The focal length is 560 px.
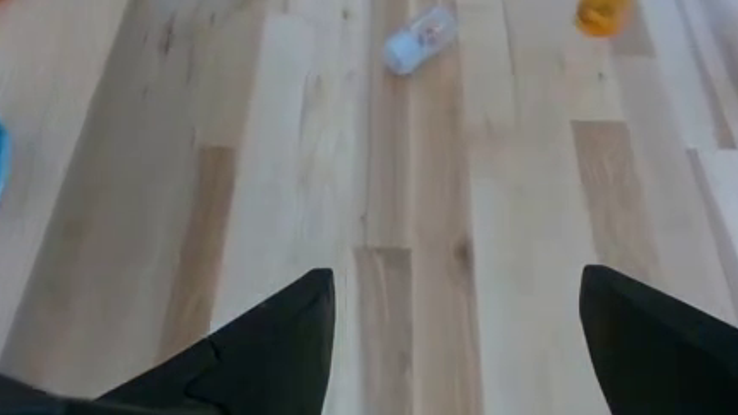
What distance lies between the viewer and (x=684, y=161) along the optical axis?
42.2 cm

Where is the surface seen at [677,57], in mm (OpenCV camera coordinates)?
(278, -135, 475)

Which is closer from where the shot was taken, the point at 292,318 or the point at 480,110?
the point at 292,318

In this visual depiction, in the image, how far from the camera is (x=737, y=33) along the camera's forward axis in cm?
48.8

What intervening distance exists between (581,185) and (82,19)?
1.128 feet

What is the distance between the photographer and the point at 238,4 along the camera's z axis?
514 mm

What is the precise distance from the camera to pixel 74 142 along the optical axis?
25.7 centimetres

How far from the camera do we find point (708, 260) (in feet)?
1.251

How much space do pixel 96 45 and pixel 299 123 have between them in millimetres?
180

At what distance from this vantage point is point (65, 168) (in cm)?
25.1

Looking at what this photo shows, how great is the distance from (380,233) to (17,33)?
24.1 centimetres

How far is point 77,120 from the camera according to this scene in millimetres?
264

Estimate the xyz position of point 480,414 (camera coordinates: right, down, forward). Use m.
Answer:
(0.069, 0.127, 0.337)

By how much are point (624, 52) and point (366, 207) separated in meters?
0.279

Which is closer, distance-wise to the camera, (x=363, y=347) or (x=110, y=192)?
(x=363, y=347)

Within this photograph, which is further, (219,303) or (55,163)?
(219,303)

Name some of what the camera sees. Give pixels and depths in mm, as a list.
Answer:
- orange bottle (607, 0): 446 mm

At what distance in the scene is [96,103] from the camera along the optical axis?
0.897 feet
